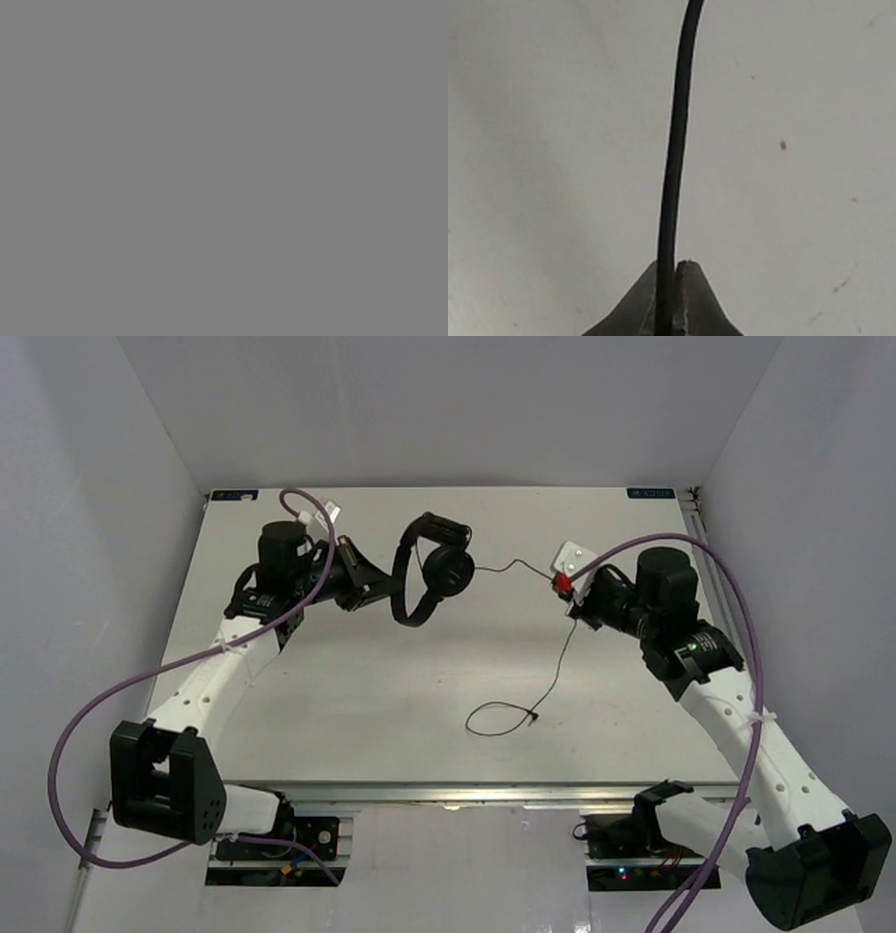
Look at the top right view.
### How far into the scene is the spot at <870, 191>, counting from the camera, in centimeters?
Its depth is about 51.6 centimeters.

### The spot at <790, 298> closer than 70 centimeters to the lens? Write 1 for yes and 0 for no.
1

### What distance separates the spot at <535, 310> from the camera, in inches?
I'd estimate 15.0 inches.

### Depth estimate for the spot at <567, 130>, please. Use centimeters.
About 42.2 centimeters from the camera.

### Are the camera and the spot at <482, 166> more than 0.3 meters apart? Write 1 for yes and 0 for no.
1

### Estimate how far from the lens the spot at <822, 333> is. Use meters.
Looks like 0.459 meters.

